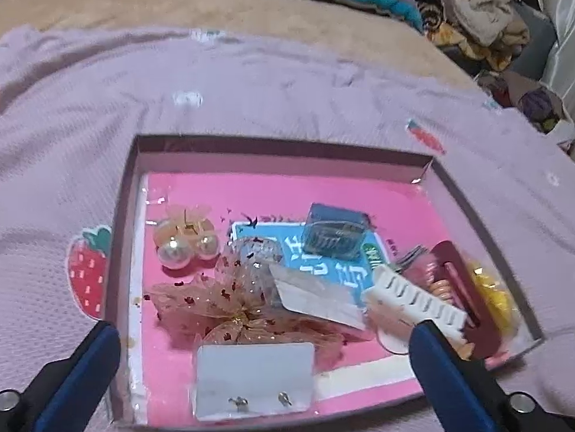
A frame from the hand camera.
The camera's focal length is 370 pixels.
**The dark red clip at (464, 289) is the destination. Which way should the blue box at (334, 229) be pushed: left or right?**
right

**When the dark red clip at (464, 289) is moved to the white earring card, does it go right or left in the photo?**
left

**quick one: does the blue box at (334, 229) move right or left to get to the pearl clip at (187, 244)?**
left

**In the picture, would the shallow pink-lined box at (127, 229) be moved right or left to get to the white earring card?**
right

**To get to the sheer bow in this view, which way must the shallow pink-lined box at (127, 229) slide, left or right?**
right

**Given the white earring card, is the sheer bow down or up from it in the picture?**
up

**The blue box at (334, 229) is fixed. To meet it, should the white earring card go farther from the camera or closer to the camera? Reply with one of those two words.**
farther

